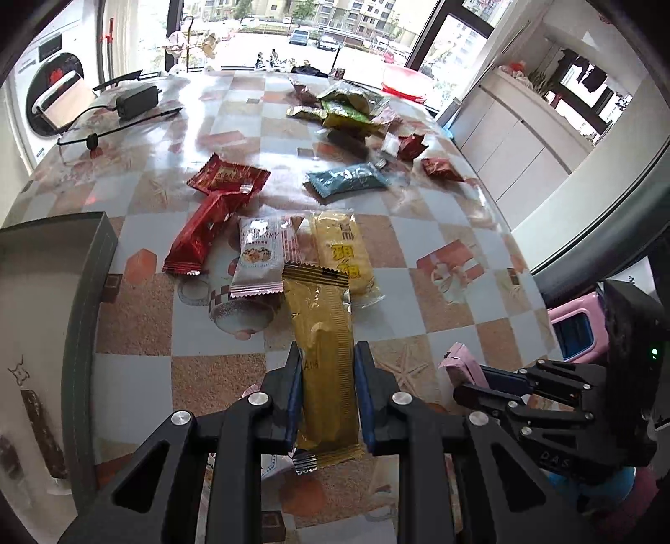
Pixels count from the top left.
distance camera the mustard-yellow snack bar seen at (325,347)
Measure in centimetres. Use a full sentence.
The mustard-yellow snack bar seen at (325,347) has a depth from the camera of 11.1 centimetres.
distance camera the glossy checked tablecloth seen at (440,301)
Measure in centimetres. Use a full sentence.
The glossy checked tablecloth seen at (440,301) has a depth from the camera of 22.3 centimetres.
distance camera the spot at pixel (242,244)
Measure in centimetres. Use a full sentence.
The spot at pixel (242,244) has a depth from the camera of 17.5 centimetres.
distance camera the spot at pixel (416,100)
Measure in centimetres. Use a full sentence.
The spot at pixel (416,100) has a depth from the camera of 129.5 centimetres.
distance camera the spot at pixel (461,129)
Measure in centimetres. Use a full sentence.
The spot at pixel (461,129) has a depth from the camera of 152.0 centimetres.
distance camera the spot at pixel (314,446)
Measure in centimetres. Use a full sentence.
The spot at pixel (314,446) has a depth from the camera of 9.7 centimetres.
